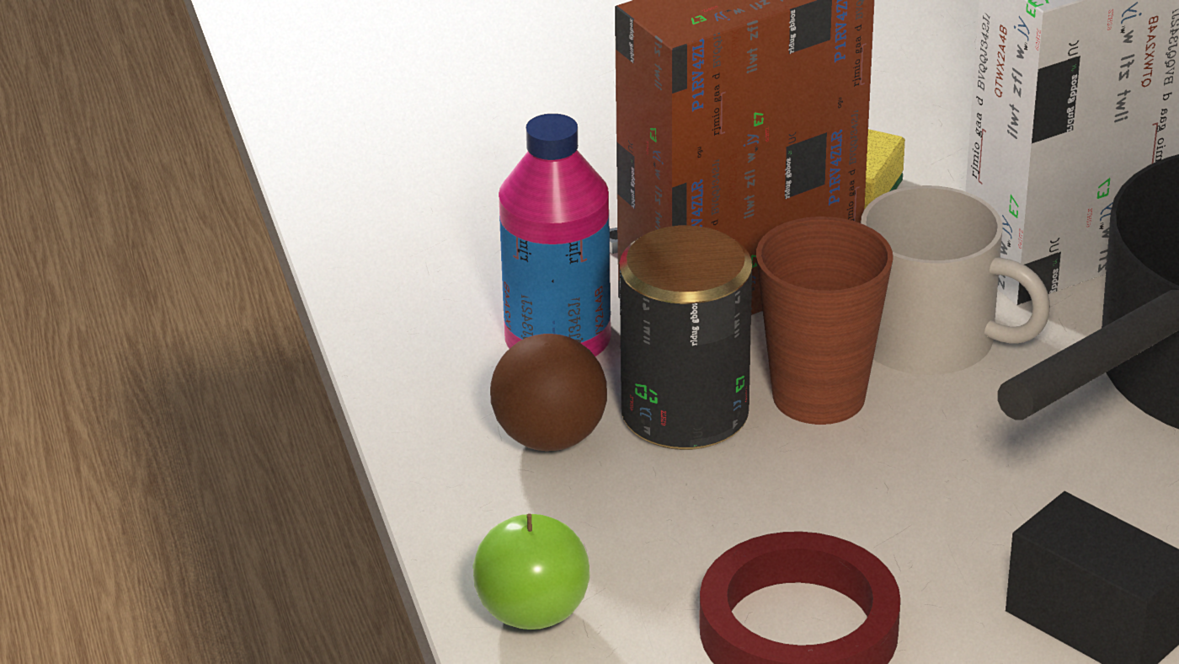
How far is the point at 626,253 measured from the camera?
157.2 centimetres

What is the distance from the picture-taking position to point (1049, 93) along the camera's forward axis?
163.0 centimetres

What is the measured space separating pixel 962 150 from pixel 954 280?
0.258m

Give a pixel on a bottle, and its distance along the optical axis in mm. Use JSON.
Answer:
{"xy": [555, 240], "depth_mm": 1617}

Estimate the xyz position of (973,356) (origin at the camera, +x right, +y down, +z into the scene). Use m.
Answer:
(0.227, 0.015, 1.660)

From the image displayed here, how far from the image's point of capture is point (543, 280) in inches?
64.33

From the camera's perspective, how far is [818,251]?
5.322 feet

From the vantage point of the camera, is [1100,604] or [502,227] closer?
[1100,604]

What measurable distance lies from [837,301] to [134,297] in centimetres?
161.1

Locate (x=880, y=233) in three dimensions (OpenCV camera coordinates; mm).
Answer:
(174, -59, 1681)

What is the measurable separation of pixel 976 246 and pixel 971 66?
29.8cm

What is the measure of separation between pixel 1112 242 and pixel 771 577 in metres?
0.294

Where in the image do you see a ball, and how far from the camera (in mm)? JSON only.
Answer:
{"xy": [548, 392], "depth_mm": 1561}

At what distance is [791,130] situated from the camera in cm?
164.7

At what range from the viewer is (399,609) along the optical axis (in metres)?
2.620

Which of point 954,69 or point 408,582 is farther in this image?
point 954,69

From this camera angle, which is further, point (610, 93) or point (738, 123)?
point (610, 93)

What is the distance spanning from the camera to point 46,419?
2866 millimetres

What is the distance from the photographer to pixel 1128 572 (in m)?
1.426
